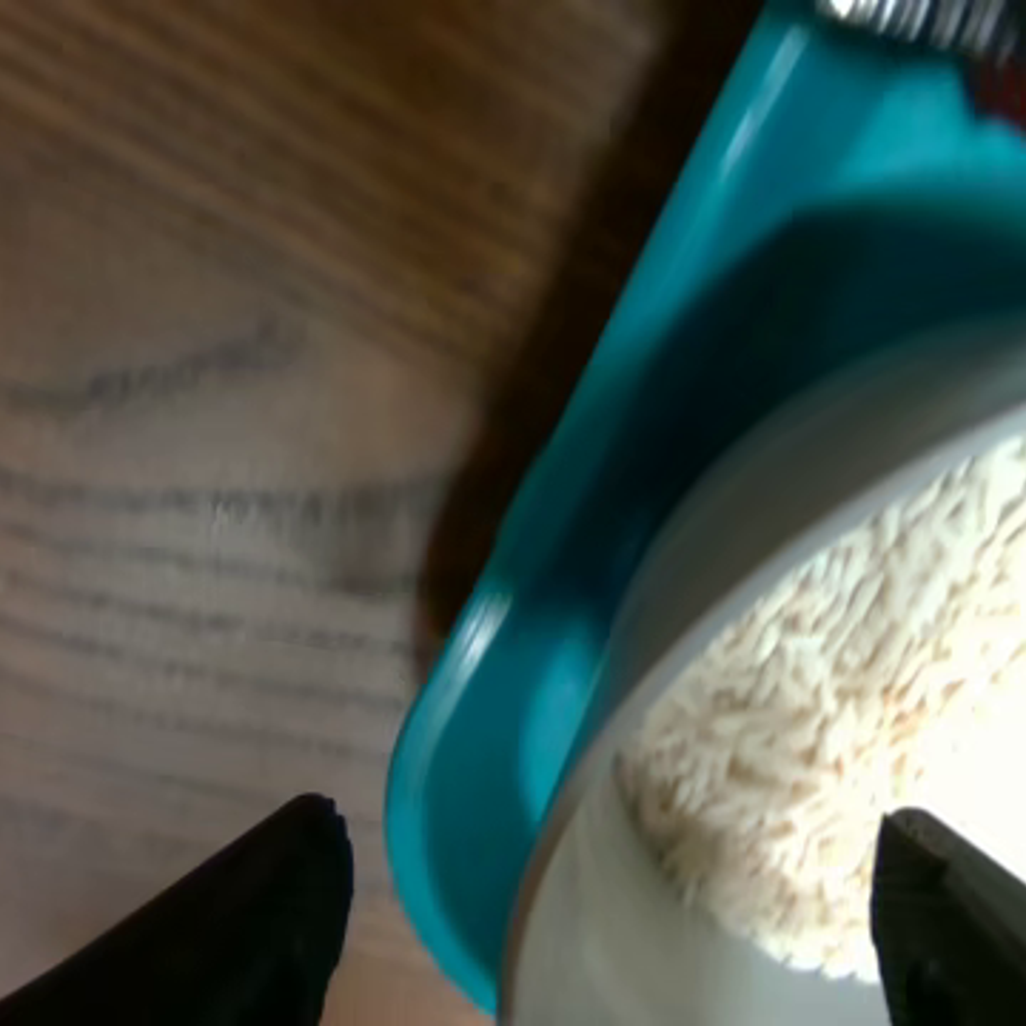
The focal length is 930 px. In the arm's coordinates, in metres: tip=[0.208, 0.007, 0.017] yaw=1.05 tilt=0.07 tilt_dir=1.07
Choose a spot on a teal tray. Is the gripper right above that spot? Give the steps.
Teal tray: pixel (867, 223)
Where the gripper would land: (592, 706)
Offset right in the picture ~ 0.028 m
Offset up in the picture ~ 0.058 m
Picture right, in the arm's axes = (cos(yaw), sin(yaw)) = (cos(1.05), sin(1.05)) = (0.498, 0.867)
Picture up, in the arm's axes = (-sin(yaw), cos(yaw)) = (-0.867, 0.498)
Move = offset right * picture right + offset up * picture up = 0.028 * (0.498, 0.867) + 0.058 * (-0.867, 0.498) = (-0.036, 0.053) m
Goal = tip + move = (0.208, 0.007) + (-0.036, 0.053) = (0.172, 0.060) m
Length of the move = sqrt((-0.036)**2 + 0.053**2) = 0.064 m
Lined up (within 0.02 m)? 0.064 >= 0.02, so no
